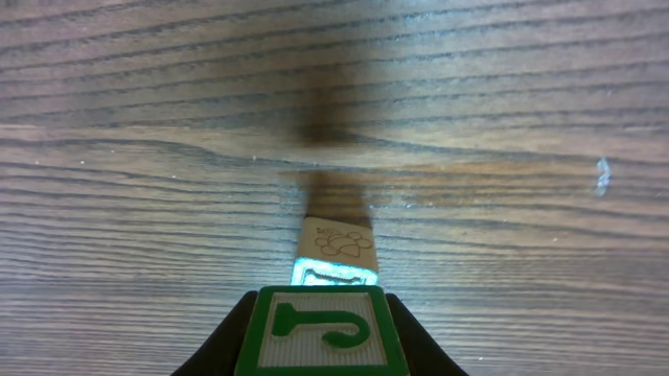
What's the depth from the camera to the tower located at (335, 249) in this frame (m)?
0.128 m
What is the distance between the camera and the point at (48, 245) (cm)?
15.2 cm
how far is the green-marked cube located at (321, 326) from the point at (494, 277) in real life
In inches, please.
4.4 in
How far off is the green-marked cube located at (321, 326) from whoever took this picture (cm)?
7.3 cm
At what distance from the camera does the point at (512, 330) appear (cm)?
16.3 cm
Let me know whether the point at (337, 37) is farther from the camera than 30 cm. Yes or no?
No
